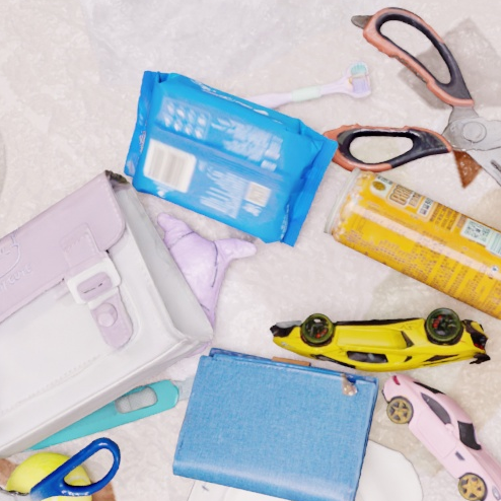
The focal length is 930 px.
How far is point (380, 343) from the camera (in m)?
0.65
